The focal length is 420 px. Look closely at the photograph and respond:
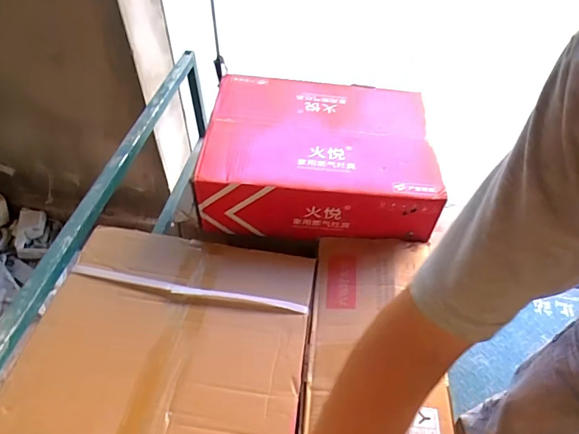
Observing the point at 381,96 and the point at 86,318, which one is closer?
the point at 86,318

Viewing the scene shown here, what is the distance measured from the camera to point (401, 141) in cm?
76.1

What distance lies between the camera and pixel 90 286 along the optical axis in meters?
0.643

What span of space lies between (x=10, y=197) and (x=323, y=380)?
1.915 metres

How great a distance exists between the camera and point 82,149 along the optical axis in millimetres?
1746

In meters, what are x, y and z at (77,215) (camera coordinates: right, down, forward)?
(-0.351, -0.002, 0.721)

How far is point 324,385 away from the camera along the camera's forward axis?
22.25 inches

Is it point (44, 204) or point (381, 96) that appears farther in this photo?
point (44, 204)

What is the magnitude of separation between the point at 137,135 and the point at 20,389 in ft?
1.597

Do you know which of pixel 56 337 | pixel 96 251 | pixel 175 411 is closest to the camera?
pixel 175 411

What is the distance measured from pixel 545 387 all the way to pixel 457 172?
0.471 metres

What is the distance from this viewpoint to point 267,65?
1134mm

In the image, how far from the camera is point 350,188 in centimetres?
72.3

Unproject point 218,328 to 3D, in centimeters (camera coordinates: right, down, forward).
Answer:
(-10.2, 16.2, 61.1)

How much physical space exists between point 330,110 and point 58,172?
149.1 cm

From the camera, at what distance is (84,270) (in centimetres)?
66.4

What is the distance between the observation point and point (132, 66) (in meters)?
1.359

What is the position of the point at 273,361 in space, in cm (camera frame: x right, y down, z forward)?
(-2.1, 20.3, 58.8)

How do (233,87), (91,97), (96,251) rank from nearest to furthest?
(96,251), (233,87), (91,97)

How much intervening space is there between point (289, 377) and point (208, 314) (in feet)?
0.490

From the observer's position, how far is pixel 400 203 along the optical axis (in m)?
0.667

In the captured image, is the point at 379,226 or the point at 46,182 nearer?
the point at 379,226

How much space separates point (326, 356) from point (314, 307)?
81 millimetres
